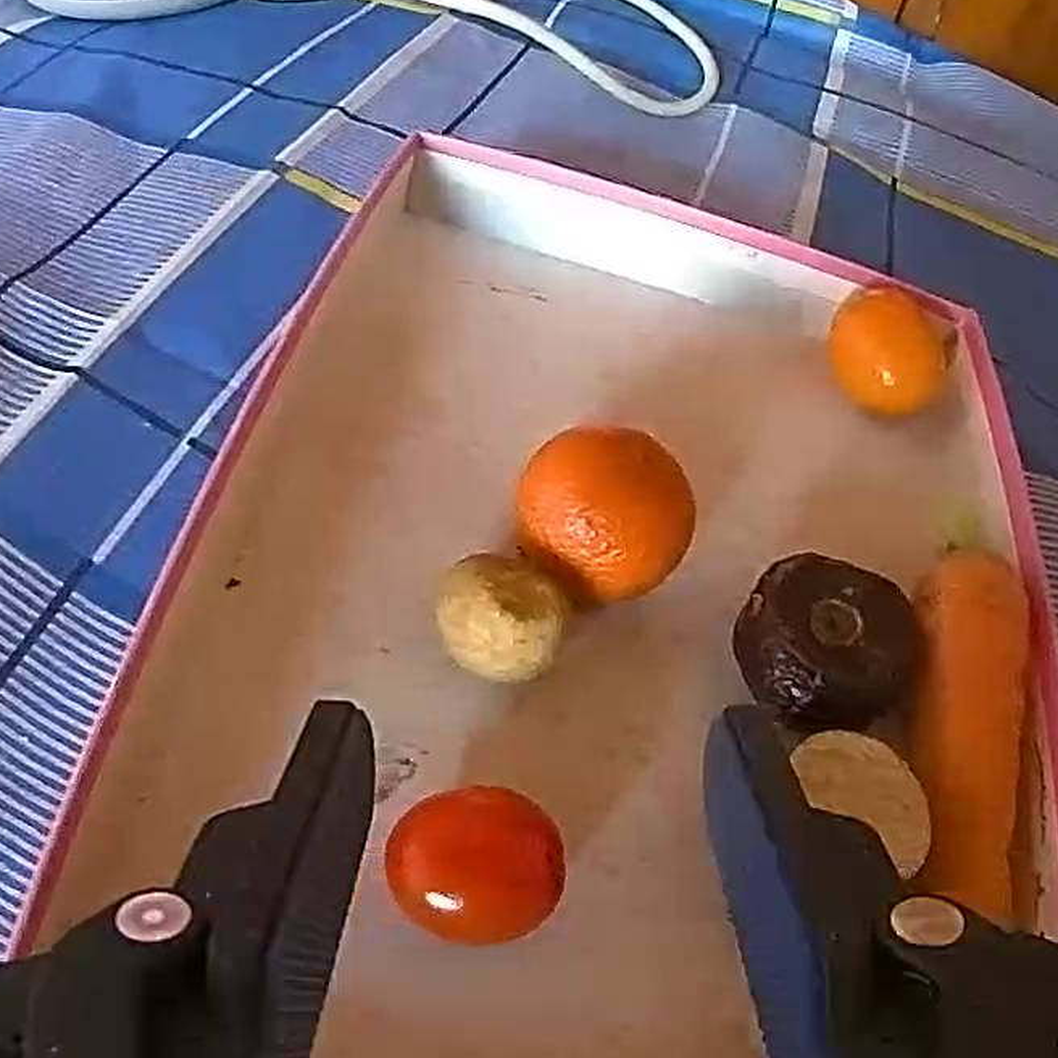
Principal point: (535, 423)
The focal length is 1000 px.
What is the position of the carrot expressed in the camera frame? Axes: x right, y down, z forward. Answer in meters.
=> [0.094, 0.054, 0.197]
